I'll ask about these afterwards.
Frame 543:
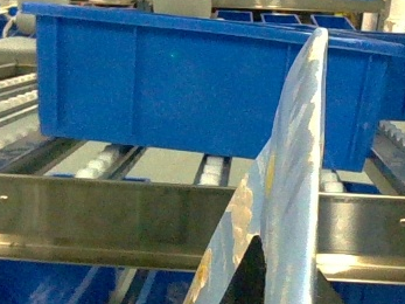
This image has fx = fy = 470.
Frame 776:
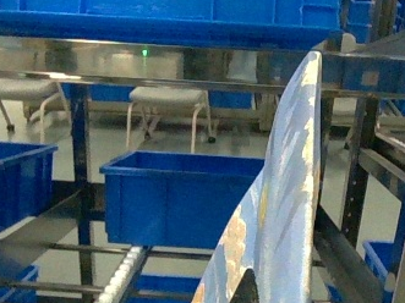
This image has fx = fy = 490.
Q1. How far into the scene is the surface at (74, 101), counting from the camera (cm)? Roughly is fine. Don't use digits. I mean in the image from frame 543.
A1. sixty-two centimetres

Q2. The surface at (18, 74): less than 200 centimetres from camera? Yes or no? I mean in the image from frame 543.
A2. yes

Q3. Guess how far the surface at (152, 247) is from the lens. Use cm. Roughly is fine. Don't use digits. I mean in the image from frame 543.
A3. forty-nine centimetres

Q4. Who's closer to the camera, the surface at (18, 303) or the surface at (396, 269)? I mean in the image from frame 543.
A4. the surface at (396, 269)

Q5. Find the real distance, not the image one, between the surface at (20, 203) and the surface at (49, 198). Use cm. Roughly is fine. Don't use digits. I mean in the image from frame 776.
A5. eighteen centimetres

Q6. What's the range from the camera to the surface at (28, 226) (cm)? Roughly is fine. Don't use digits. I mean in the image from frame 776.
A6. one hundred one centimetres

